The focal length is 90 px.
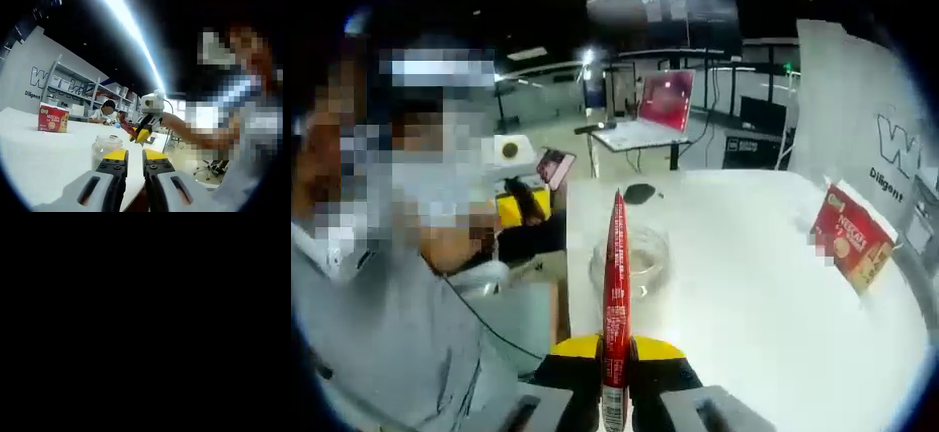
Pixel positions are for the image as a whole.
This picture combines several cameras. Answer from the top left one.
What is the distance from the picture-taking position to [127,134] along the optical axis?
3.890 ft

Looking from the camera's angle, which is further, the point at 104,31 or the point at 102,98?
the point at 102,98

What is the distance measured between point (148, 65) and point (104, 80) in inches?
78.34

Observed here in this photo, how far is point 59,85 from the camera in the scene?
1.63 m

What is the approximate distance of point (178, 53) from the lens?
80.55 inches

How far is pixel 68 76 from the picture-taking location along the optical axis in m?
2.12

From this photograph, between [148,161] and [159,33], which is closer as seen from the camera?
[148,161]

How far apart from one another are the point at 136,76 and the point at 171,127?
12.129 ft

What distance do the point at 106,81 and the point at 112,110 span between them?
2.54 meters

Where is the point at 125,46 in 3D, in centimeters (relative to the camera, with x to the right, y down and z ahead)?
(-34.5, -163.2, 213.0)

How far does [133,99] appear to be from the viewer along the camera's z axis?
5.01 m

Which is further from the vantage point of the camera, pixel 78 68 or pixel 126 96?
pixel 126 96

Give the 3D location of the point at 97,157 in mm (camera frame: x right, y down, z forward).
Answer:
(-85, 106, 162)

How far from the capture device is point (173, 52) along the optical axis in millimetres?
2080

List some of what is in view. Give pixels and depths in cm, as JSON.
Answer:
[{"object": "cup", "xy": [105, 147], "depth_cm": 17.1}]

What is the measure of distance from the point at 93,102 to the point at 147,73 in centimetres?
226.3

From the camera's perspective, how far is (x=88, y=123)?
1.28m

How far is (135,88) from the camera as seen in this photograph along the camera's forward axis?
5.21m
